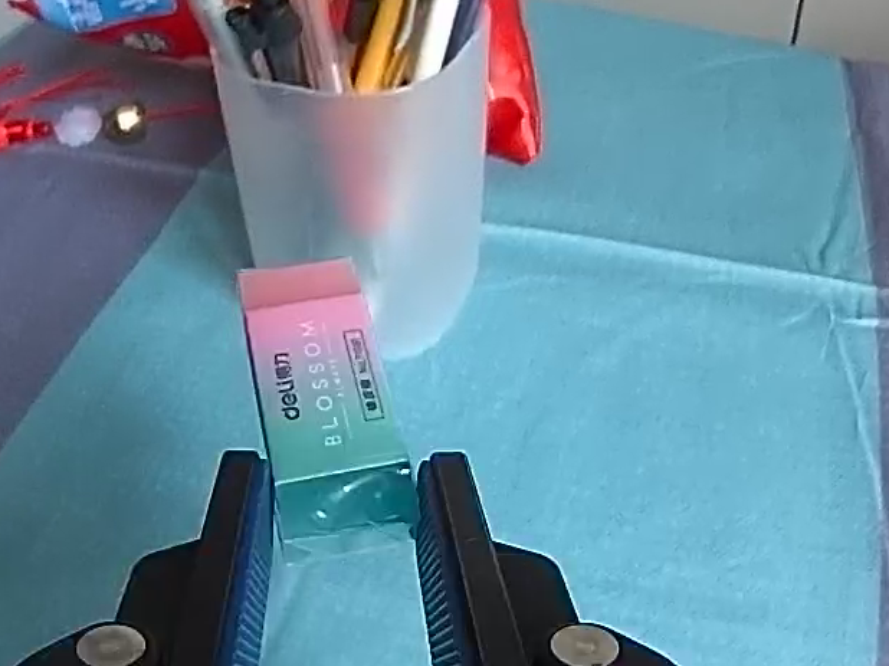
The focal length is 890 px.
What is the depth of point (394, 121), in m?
0.21
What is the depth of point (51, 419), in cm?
25.6
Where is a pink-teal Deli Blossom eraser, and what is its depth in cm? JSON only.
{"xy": [330, 404], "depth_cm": 12.6}
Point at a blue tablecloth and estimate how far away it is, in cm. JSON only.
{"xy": [711, 419], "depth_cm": 23.8}
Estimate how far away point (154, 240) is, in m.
0.32
